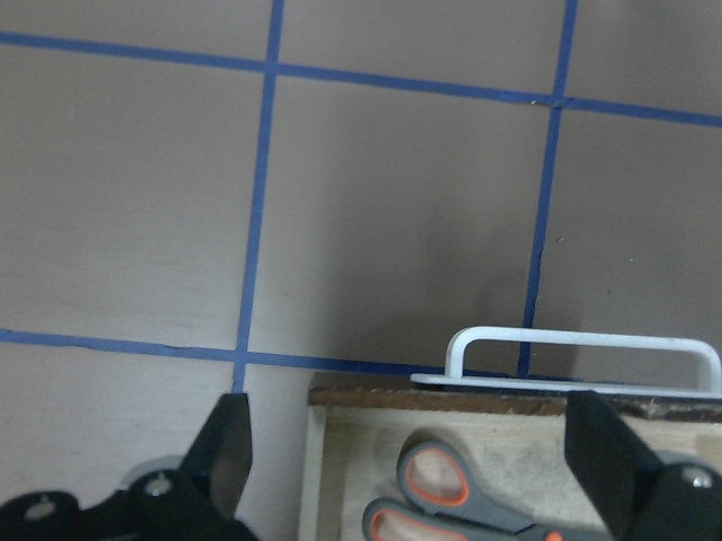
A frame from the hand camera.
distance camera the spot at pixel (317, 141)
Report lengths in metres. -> 0.440 m
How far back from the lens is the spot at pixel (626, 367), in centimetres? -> 46.1 cm
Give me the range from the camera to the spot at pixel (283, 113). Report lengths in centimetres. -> 43.8 cm
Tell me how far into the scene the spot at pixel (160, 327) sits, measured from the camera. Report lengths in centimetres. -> 43.8 cm
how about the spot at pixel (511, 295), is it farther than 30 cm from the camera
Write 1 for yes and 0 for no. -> 1
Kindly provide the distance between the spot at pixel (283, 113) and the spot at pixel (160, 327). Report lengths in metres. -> 0.205 m
